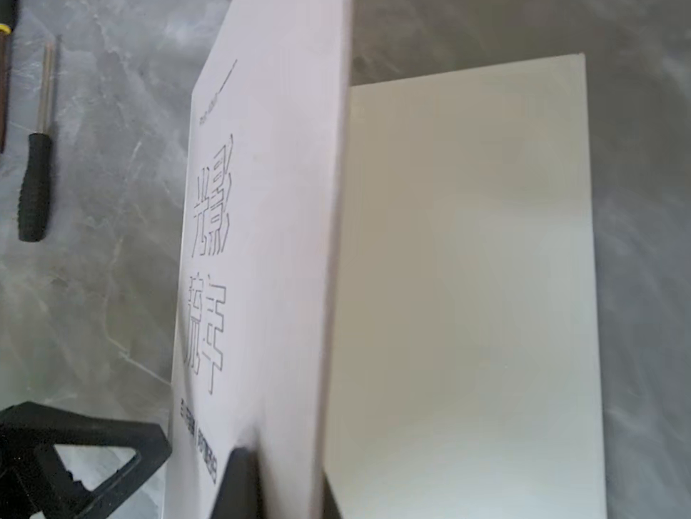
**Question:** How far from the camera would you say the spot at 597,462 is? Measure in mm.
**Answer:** Roughly 189 mm.

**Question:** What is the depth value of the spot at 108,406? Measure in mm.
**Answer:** 285 mm.

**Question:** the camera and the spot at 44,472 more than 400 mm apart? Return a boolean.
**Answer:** false

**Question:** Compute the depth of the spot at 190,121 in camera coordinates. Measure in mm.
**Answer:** Roughly 251 mm from the viewpoint.

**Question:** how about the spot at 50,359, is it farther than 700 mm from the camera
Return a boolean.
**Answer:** false

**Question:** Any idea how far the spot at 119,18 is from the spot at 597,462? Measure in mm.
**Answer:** They're about 352 mm apart.

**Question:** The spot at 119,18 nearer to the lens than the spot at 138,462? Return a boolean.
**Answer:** false

